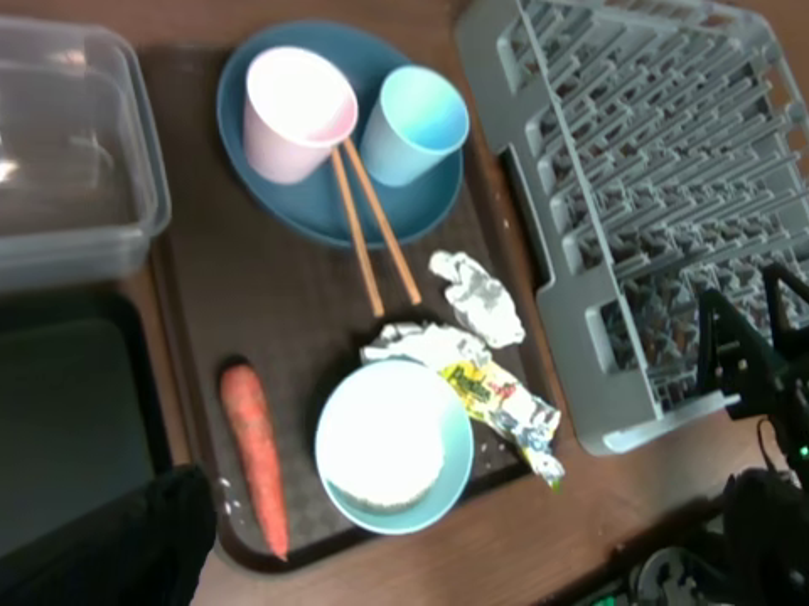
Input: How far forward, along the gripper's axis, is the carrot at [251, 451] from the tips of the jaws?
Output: about 21.0 centimetres
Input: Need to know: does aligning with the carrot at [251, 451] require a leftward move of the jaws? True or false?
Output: true
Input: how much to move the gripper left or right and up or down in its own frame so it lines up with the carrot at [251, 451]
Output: left by 14.4 centimetres, down by 17.5 centimetres
